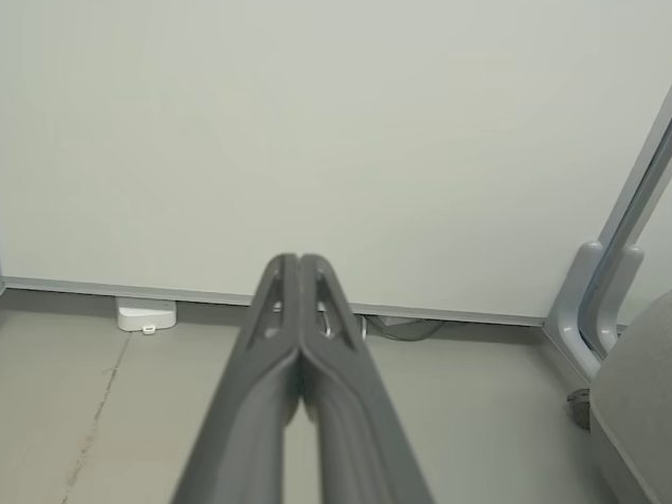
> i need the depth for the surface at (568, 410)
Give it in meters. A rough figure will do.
0.86 m
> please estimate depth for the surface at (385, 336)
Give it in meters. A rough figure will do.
0.94 m
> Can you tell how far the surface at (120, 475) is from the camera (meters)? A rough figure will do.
0.61 m
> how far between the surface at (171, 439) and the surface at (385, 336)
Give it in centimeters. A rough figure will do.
42 cm
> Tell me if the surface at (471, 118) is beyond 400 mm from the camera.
yes
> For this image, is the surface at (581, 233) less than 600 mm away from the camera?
no
